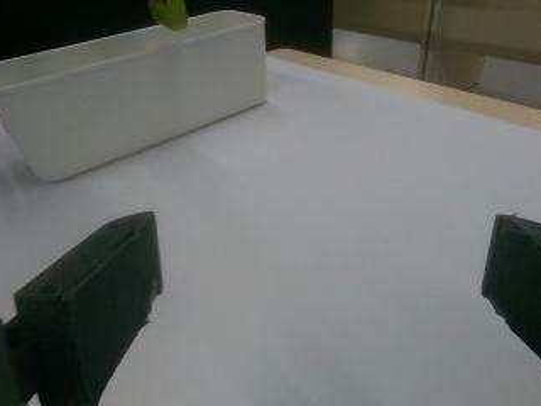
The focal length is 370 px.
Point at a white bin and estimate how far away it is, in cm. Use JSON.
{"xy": [92, 98], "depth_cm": 32.7}
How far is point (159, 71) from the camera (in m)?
0.351
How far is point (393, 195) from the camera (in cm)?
29.3
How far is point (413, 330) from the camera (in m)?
0.199
